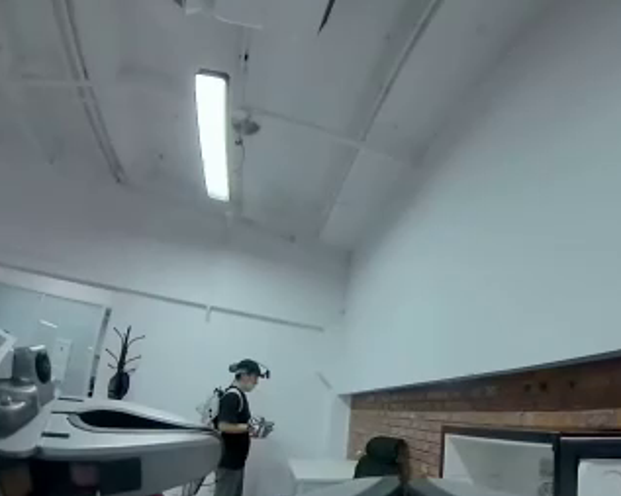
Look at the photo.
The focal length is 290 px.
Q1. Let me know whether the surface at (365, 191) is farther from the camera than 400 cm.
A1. no

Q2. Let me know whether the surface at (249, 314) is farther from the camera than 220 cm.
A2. yes

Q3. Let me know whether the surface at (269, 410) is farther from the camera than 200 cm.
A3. yes

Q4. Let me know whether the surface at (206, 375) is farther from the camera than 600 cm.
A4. no

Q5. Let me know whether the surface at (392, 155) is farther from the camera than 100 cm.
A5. yes

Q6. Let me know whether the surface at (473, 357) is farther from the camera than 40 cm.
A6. yes

